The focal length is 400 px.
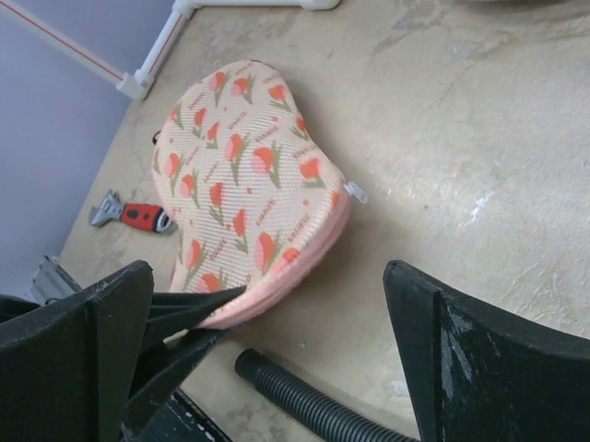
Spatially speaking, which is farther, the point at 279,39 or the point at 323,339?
the point at 279,39

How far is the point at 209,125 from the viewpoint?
39.1 centimetres

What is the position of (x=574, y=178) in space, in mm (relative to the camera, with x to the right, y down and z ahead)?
(160, -25, 238)

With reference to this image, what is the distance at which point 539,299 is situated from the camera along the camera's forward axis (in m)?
0.226

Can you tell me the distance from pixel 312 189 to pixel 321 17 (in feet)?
0.875

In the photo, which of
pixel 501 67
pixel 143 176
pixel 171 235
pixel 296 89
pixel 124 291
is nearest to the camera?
pixel 124 291

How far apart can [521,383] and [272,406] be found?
0.271 meters

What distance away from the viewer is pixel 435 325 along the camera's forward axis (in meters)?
0.106

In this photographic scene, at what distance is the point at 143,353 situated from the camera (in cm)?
25.3

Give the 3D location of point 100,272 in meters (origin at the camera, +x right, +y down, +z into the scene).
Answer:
(-0.289, 0.076, 0.573)

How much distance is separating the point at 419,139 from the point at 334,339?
0.165m

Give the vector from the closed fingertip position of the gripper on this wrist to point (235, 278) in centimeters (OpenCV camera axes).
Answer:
(-3.5, 2.6, 15.3)

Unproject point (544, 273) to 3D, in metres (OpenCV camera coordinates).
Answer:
(0.139, 0.030, 0.230)

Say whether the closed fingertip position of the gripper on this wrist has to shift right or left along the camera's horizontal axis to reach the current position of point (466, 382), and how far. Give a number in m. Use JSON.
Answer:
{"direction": "right", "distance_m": 0.048}

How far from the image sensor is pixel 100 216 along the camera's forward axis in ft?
1.985

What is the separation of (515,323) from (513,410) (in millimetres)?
23

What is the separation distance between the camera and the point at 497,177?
0.266 meters

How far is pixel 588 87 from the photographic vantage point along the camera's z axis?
25.2 centimetres

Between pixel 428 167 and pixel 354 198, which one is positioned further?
pixel 354 198

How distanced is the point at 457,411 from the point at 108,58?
82.6cm

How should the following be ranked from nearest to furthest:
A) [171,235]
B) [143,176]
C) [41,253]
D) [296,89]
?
[296,89]
[171,235]
[143,176]
[41,253]

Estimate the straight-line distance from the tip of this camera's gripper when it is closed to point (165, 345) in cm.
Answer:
14.9

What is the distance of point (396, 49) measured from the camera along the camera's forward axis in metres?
0.361

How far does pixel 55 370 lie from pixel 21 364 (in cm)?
1.3

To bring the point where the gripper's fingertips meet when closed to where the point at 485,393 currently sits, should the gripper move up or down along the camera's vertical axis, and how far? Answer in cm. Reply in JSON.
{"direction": "down", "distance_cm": 1.7}

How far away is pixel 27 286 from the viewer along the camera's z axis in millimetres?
713

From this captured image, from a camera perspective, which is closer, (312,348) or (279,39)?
(312,348)
